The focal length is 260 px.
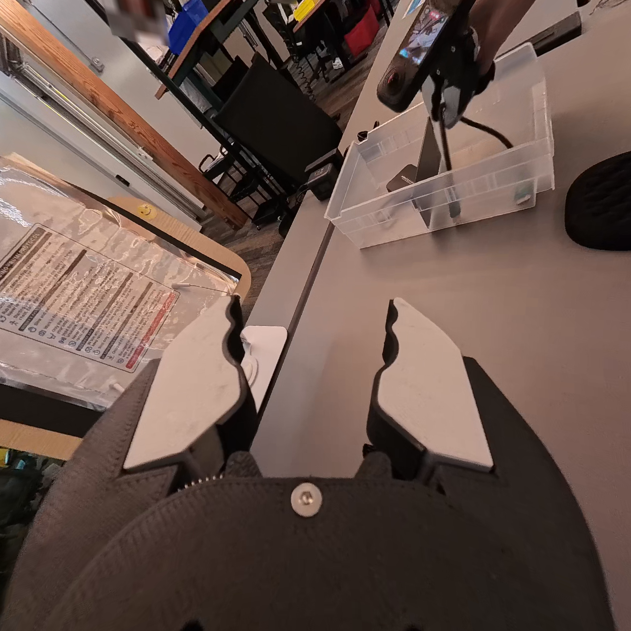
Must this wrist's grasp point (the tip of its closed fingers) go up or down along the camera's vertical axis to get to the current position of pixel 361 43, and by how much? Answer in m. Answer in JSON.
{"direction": "up", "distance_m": 3.506}

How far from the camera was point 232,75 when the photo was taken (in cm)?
244.4

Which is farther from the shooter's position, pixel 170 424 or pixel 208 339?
pixel 208 339

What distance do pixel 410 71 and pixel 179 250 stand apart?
1.234 ft

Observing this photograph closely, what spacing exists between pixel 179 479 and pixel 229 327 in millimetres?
55

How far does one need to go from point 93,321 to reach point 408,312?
39.6cm

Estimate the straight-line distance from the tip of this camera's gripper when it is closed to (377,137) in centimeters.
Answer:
51.0

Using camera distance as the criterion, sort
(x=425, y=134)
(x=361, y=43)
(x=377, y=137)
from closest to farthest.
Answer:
(x=425, y=134) < (x=377, y=137) < (x=361, y=43)

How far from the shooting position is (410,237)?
452mm

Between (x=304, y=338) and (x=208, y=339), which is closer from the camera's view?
(x=208, y=339)

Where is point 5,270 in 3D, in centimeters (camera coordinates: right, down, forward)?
(-35.7, -5.2, 30.5)

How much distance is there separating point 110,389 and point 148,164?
16.026 ft

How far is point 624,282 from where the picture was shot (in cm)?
25.5

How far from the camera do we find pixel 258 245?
2610 mm

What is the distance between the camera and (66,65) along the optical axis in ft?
6.562

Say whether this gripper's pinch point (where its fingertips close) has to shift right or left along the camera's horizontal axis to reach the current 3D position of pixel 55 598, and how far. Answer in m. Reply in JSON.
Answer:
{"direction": "left", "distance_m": 0.039}

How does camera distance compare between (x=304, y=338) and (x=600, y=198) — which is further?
(x=304, y=338)

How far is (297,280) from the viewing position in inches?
23.53

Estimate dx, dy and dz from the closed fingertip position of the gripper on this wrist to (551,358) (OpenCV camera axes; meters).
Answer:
(0.232, 0.050, 0.116)

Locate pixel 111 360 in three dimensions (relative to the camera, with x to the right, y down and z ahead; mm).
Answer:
(-264, 59, 343)

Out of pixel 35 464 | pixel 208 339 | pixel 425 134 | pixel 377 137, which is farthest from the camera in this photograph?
pixel 35 464

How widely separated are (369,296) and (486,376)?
36.7 centimetres

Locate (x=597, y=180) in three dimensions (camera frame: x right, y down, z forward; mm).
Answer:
(316, -152, 297)

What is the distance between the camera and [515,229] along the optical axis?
0.347 m

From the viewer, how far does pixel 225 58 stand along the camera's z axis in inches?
102.96

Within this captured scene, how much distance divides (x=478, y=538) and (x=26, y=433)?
44.2 centimetres

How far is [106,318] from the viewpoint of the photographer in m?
0.347
